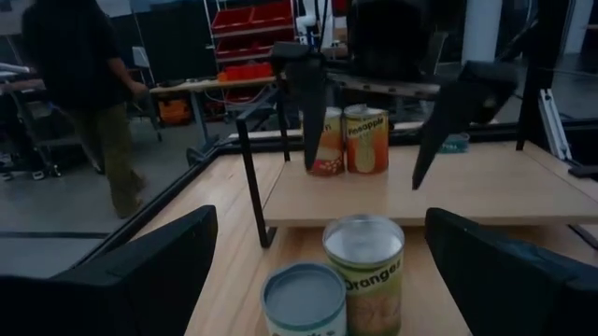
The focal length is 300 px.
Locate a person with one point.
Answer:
(85, 93)

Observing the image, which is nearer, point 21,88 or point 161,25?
point 21,88

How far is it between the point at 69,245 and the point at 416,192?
7.963 feet

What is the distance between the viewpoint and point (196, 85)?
3.224 meters

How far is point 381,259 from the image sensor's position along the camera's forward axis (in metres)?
0.232

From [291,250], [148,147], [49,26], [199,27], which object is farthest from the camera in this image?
[148,147]

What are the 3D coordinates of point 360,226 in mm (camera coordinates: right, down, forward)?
(53, 50, 273)

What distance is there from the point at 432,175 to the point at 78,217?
9.276ft

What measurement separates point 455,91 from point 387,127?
0.252 m

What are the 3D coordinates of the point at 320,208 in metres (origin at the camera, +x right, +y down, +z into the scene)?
(0.026, 0.051, 0.407)

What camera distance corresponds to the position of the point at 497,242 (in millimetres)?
78

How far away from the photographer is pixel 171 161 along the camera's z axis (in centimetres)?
331.4

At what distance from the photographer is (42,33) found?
1.656m

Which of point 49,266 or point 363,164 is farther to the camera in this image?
point 49,266

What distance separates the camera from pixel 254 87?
11.248ft

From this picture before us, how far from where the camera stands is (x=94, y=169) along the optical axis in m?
3.426

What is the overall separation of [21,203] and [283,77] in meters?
3.647

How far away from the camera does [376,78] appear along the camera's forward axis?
241mm
